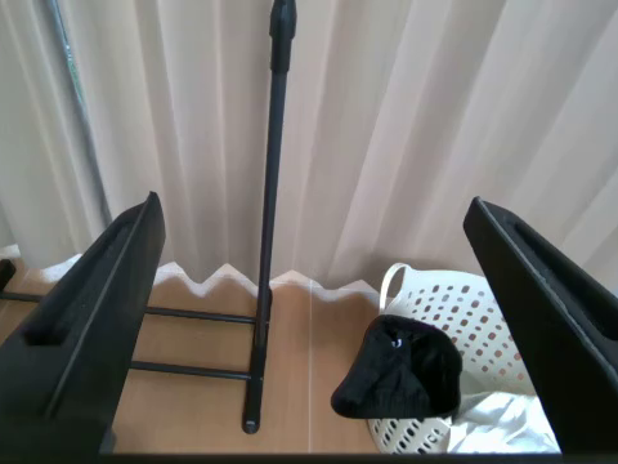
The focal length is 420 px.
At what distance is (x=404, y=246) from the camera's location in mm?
1128

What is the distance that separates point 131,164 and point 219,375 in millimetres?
550

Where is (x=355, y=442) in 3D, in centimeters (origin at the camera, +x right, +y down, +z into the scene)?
(10.8, 48.9, 97.1)

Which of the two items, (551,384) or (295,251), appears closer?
(551,384)

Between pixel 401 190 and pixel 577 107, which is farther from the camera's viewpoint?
pixel 401 190

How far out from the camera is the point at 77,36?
2.373 ft

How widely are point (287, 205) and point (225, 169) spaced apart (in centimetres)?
18.4

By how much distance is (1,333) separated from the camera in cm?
103.4

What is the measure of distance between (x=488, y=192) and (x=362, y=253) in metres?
0.361

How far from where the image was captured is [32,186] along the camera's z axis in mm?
1001

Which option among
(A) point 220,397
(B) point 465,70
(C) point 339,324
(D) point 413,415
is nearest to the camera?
(D) point 413,415

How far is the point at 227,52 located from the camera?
0.817m

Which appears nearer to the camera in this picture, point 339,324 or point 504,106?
point 504,106

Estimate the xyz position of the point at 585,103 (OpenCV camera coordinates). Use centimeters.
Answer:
(54.2, -25.2, 84.8)

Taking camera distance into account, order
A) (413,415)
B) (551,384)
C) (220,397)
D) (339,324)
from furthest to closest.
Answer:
(339,324) → (220,397) → (413,415) → (551,384)

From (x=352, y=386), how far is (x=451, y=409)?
159mm

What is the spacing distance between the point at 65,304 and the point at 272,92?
20.50 inches

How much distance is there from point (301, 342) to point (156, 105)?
70.3 cm

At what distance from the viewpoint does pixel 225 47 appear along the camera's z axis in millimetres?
812

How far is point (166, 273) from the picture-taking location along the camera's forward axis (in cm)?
124.4

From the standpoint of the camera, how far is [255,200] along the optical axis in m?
1.036

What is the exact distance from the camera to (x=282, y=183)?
1.021m

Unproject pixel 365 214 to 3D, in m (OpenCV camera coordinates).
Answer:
(0.141, -0.043, 1.073)
